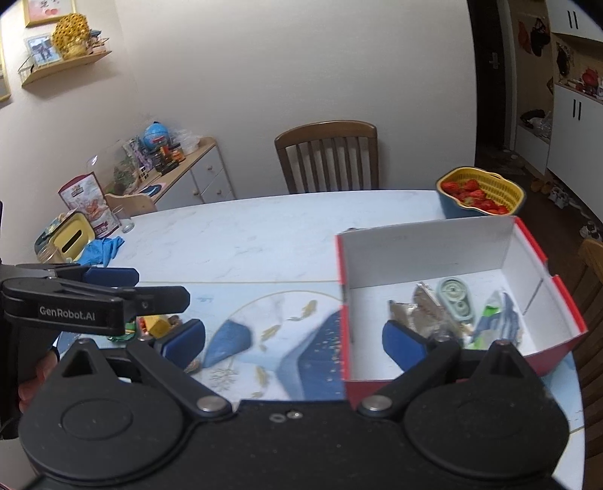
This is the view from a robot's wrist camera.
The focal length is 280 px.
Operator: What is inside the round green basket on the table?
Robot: The basket is yellow and blue; it holds red fruit.
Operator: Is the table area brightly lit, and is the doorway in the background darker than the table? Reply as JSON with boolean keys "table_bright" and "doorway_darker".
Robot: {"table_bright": true, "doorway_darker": true}
Operator: Tell me the distance from the viewpoint to the spot at pixel (395,296). Answer in millimetres. Answer in JSON.
Robot: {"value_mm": 405}
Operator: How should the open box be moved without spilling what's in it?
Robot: Keep it level and support it from below.
Operator: What distance separates the slatted wooden chair located at (327,156) from the camera (millimetres)? Answer in JSON.
Robot: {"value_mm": 1262}
